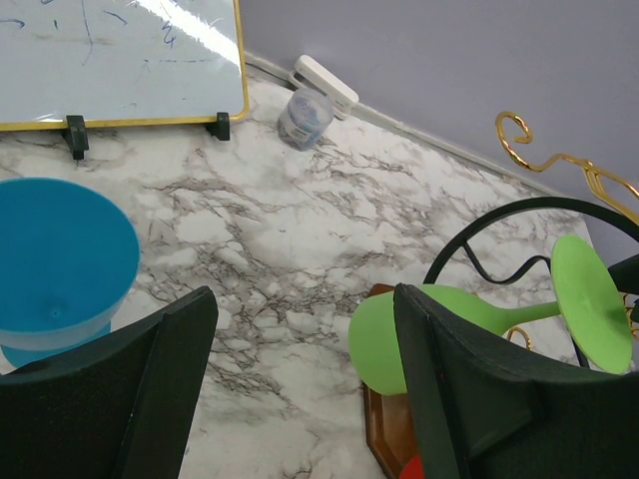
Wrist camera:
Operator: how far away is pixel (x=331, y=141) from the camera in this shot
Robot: about 56.4 cm
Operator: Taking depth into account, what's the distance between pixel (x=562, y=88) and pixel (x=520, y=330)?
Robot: about 39.1 cm
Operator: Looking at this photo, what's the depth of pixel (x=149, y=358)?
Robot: about 9.0 cm
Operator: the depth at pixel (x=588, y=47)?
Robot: about 55.0 cm
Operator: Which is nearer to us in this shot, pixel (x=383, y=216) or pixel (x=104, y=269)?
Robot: pixel (x=104, y=269)
